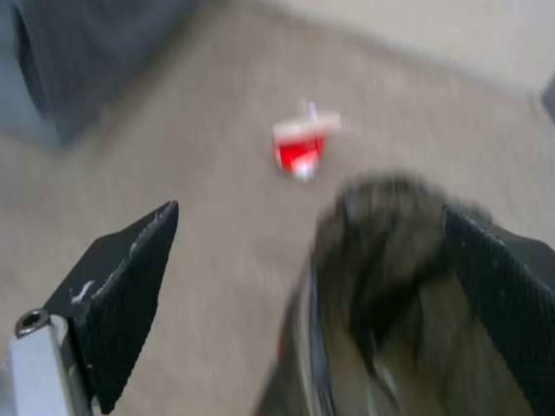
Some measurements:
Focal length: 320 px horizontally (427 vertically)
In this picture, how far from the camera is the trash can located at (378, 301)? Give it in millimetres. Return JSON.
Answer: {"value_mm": 403}
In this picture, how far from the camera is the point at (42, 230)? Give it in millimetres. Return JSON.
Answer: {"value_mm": 517}
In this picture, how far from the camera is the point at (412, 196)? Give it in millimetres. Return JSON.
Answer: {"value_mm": 326}
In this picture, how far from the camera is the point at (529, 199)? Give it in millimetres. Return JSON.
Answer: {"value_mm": 812}
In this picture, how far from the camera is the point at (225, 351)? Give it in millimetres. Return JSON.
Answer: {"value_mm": 477}
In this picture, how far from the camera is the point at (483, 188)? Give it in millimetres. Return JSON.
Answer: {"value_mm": 801}
